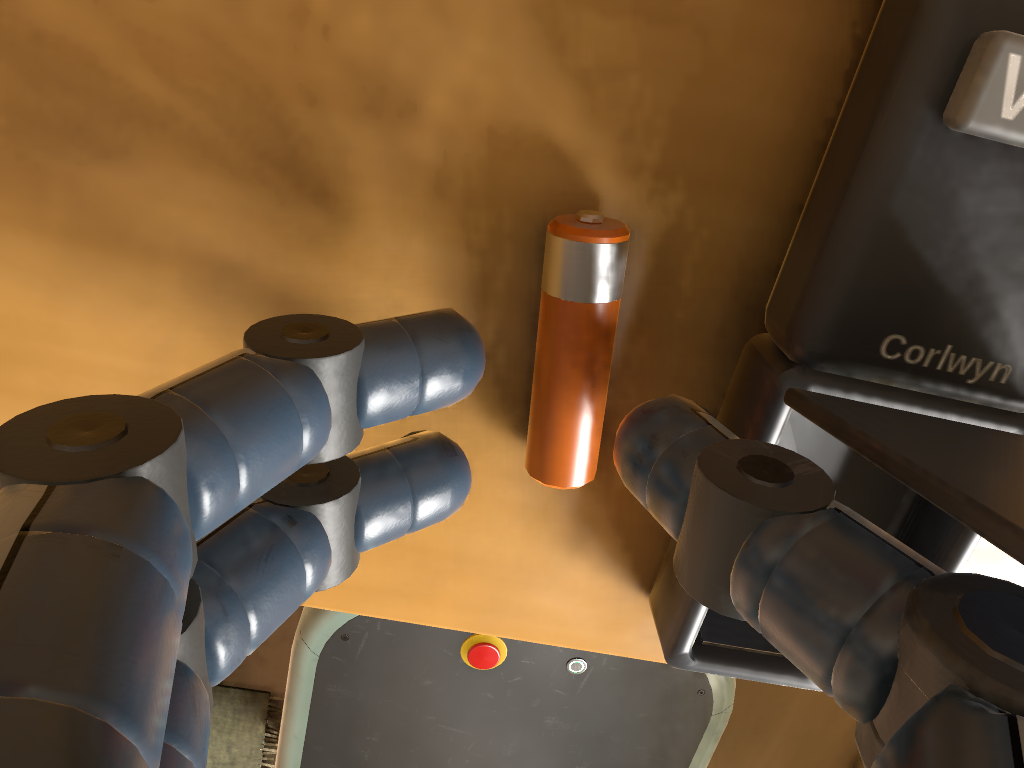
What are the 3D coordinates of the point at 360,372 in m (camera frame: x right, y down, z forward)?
(-0.021, -0.002, 0.105)

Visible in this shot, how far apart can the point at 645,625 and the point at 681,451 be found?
0.077m

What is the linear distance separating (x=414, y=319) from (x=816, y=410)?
6.1 cm

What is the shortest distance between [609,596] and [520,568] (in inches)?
0.85

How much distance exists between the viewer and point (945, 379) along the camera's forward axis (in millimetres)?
126

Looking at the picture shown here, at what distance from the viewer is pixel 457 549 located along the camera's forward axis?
0.163 metres

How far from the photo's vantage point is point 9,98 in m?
0.124

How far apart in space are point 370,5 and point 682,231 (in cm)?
6.4

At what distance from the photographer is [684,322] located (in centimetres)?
14.3

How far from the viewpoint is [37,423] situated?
7.6cm

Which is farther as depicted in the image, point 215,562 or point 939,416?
point 939,416

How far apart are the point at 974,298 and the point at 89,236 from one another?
0.149 meters

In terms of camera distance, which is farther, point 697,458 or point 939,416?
point 939,416

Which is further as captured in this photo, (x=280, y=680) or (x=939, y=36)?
(x=280, y=680)

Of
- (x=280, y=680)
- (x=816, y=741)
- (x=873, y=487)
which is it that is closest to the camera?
(x=873, y=487)

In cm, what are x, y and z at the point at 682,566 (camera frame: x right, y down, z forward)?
(2.4, 2.6, 10.7)

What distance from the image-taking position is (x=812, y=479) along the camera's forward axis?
103 mm

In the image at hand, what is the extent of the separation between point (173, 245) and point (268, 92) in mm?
32

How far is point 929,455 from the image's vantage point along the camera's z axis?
95 millimetres

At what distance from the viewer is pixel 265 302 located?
0.457 ft

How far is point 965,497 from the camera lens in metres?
0.080

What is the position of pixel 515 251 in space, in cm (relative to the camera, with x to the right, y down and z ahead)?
(0.1, -2.4, 13.6)

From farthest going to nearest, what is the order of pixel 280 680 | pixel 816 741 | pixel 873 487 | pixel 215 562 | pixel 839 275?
pixel 816 741 → pixel 280 680 → pixel 873 487 → pixel 839 275 → pixel 215 562
